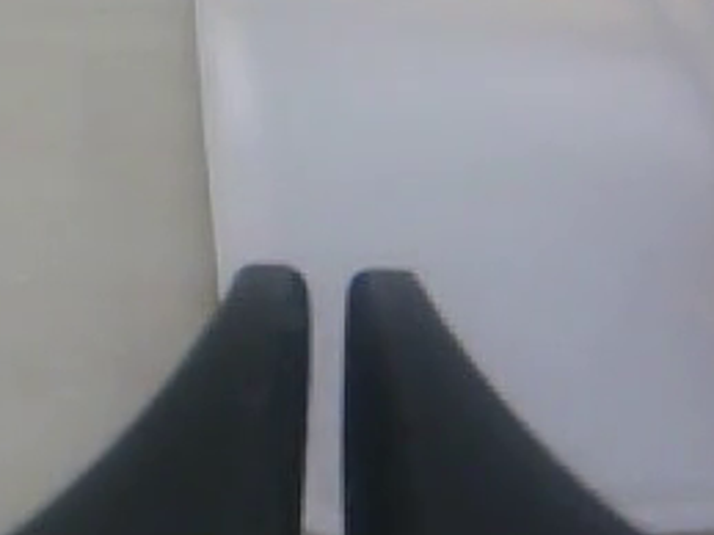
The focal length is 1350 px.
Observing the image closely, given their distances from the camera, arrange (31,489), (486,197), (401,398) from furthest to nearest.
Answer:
(486,197)
(31,489)
(401,398)

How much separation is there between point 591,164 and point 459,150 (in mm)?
42

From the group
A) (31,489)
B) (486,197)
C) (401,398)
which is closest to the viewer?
(401,398)

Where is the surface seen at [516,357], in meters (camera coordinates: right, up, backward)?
(0.042, -0.023, -0.364)

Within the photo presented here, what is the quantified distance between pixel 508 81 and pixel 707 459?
0.515 feet

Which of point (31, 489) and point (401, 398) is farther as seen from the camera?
point (31, 489)

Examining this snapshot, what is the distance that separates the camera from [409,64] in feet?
1.495

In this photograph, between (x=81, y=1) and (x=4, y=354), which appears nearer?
(x=4, y=354)

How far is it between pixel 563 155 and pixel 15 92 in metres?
0.175

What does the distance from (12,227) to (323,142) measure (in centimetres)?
9.9

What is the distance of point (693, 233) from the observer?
407 mm

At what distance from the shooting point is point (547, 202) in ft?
1.346

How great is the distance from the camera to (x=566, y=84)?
45.6 cm

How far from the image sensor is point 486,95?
448 millimetres

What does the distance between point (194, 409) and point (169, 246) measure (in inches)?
11.55

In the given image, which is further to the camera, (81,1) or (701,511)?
(81,1)

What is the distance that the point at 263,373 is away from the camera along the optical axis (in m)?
0.097

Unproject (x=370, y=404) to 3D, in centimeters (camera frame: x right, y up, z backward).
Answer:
(0.1, -0.9, -9.6)

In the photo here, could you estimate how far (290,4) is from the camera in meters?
0.477

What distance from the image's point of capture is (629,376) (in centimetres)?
36.3

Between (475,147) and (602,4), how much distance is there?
0.350ft

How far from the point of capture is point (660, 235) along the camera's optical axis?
1.327 ft

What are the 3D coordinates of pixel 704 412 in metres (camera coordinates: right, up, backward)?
(0.088, -0.036, -0.357)
